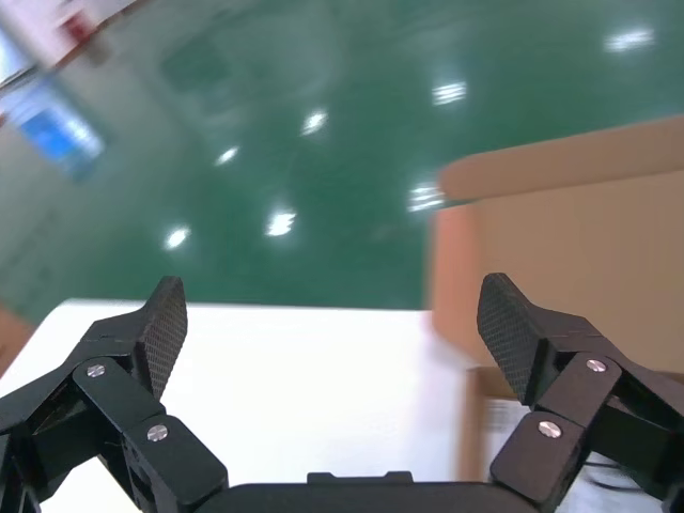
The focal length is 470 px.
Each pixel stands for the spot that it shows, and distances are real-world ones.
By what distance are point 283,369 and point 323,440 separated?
111mm

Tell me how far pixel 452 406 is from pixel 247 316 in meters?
0.31

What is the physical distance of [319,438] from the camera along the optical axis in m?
0.50

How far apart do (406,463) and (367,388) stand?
3.60 inches

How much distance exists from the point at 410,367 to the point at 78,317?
25.64 inches

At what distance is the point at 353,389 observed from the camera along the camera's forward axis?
51.9 cm

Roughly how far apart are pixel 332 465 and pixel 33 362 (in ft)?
2.07

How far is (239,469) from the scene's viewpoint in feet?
1.68

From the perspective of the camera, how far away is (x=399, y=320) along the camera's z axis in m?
0.55

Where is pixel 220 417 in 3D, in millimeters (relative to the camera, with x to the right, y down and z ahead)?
(-149, 198, 560)

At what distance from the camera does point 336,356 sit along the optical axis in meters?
0.56

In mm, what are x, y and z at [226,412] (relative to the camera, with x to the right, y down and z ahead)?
(-143, 192, 562)

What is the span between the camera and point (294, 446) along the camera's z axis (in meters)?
0.50

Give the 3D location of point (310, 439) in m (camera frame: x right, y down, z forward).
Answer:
(-0.035, 0.199, 0.501)

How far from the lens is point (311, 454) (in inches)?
19.28

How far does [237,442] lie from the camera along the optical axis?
0.53 m

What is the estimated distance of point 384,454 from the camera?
0.46 meters
